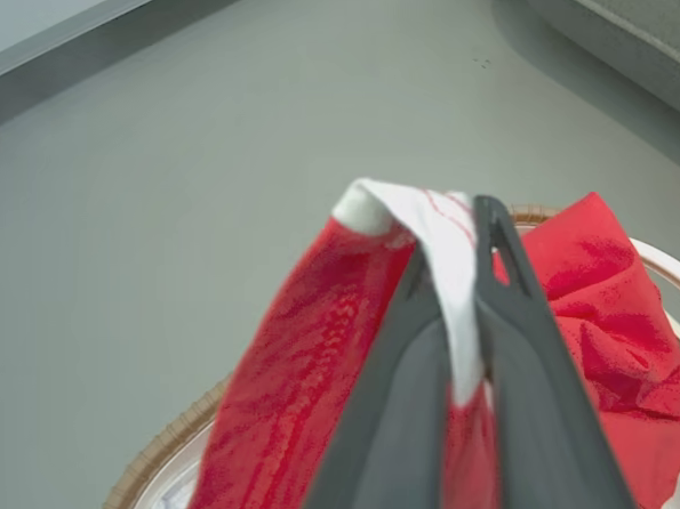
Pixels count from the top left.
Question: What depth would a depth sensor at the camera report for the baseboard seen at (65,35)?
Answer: 59.6 cm

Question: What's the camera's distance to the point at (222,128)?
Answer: 59.6 cm

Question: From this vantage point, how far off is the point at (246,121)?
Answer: 59.5 cm

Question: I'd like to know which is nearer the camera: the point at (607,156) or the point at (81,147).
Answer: the point at (607,156)

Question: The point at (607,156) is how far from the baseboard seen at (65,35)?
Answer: 55.4 cm

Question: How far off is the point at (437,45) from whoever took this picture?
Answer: 60.8 cm

